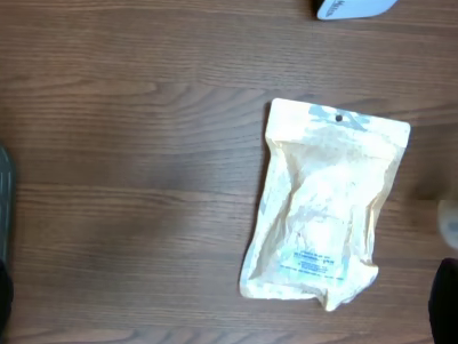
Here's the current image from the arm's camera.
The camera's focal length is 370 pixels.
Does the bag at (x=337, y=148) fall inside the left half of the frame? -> no
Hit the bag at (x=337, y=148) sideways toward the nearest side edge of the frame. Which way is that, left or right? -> right
